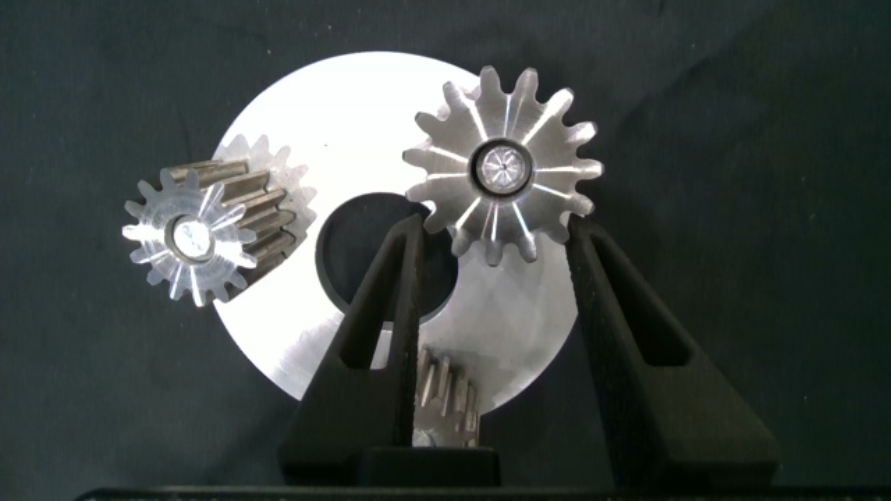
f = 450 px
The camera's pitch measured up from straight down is 18°.
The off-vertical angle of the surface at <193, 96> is 90°.
